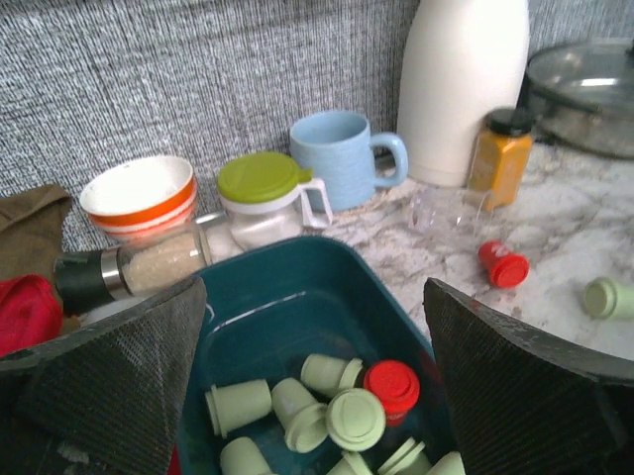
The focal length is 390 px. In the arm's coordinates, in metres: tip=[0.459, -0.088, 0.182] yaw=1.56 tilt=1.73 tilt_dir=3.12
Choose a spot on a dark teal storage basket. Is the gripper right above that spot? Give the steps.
Dark teal storage basket: pixel (287, 301)
Where the gripper would land: (325, 454)
Gap right in the image ~ -0.032 m
Gap up in the image ~ 0.132 m
Image right, in the arm's axes = (cos(yaw), sin(yaw)) = (cos(1.56), sin(1.56)) = (0.011, 1.000)
Image up, in the arm's axes = (-sin(yaw), cos(yaw)) = (-1.000, 0.011)
Move = gap right * image right + gap up * image up = -0.032 * (0.011, 1.000) + 0.132 * (-1.000, 0.011) = (-0.132, -0.031) m
Target = tip + move = (0.459, -0.088) + (-0.132, -0.031) = (0.327, -0.119) m
Distance to move = sqrt((-0.132)**2 + (-0.031)**2) = 0.136 m
Lined up (within 0.02 m)? 0.136 >= 0.02, so no
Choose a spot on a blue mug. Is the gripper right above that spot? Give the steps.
Blue mug: pixel (347, 165)
Where the gripper would land: (325, 454)
Gap right in the image ~ 0.032 m
Gap up in the image ~ 0.265 m
Image right, in the arm's axes = (cos(yaw), sin(yaw)) = (cos(1.56), sin(1.56)) = (0.011, 1.000)
Image up, in the arm's axes = (-sin(yaw), cos(yaw)) = (-1.000, 0.011)
Move = gap right * image right + gap up * image up = 0.032 * (0.011, 1.000) + 0.265 * (-1.000, 0.011) = (-0.265, 0.035) m
Target = tip + move = (0.459, -0.088) + (-0.265, 0.035) = (0.194, -0.053) m
Distance to move = sqrt((-0.265)**2 + 0.035**2) = 0.267 m
Lined up (within 0.02 m)? 0.267 >= 0.02, so no
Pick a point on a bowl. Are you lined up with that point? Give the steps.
Bowl: pixel (142, 197)
Where the gripper would land: (325, 454)
Gap right in the image ~ -0.203 m
Gap up in the image ~ 0.265 m
Image right, in the arm's axes = (cos(yaw), sin(yaw)) = (cos(1.56), sin(1.56)) = (0.011, 1.000)
Image up, in the arm's axes = (-sin(yaw), cos(yaw)) = (-1.000, 0.011)
Move = gap right * image right + gap up * image up = -0.203 * (0.011, 1.000) + 0.265 * (-1.000, 0.011) = (-0.267, -0.200) m
Target = tip + move = (0.459, -0.088) + (-0.267, -0.200) = (0.192, -0.288) m
Distance to move = sqrt((-0.267)**2 + (-0.200)**2) = 0.334 m
Lined up (within 0.02 m)? 0.334 >= 0.02, so no
